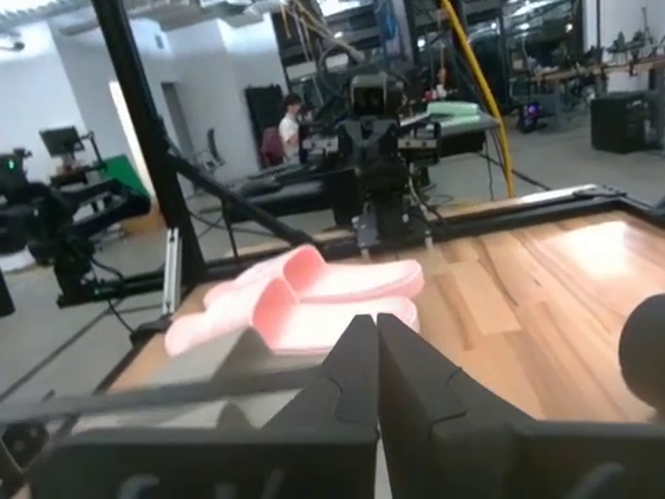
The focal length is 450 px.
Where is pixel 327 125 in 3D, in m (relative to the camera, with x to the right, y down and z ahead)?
(-0.006, -0.163, 0.596)

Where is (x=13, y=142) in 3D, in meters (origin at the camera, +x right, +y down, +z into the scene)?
(-3.389, -1.141, 4.767)

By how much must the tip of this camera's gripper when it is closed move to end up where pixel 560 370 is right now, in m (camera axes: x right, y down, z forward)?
(0.187, 0.085, 0.277)

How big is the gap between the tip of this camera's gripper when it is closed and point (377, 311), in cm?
29.7

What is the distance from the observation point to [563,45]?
16.418 feet

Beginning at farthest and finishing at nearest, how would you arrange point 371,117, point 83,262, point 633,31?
1. point 633,31
2. point 83,262
3. point 371,117

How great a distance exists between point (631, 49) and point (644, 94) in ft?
1.586

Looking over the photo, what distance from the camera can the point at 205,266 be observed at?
2.685 feet

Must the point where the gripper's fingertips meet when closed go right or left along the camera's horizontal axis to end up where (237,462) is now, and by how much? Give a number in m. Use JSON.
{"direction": "left", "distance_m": 0.018}

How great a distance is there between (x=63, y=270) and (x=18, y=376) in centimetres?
221.0

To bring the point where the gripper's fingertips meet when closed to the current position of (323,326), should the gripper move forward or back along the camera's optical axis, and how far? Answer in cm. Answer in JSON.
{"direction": "forward", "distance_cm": 28.8}

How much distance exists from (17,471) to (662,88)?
16.404ft

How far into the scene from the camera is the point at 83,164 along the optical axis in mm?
5042

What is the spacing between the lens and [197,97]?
5386 millimetres

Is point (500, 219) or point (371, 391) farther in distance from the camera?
point (500, 219)

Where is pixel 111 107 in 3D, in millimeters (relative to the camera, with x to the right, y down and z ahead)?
(-2564, -1649, 5230)

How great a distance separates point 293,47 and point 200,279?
5058 mm

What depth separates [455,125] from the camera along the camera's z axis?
102.0cm

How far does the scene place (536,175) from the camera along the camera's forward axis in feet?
13.617

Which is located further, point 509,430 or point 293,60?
point 293,60

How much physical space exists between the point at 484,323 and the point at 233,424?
32.0cm

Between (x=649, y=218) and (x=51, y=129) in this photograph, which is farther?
(x=51, y=129)

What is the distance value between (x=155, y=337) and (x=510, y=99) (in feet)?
18.885

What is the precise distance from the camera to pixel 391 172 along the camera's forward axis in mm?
727

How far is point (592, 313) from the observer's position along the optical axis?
1.503ft

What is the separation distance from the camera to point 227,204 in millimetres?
773

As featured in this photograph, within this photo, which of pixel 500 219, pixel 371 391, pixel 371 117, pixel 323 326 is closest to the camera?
pixel 371 391
